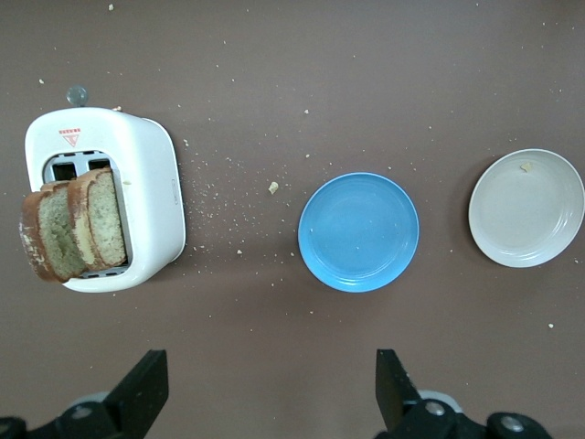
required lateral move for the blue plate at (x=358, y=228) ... right
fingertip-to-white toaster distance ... 37.7 cm
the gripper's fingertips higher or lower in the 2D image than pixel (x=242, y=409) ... higher
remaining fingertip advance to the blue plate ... 43.1 cm
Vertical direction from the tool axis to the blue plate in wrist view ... up
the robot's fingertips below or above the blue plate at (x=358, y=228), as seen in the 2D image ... below
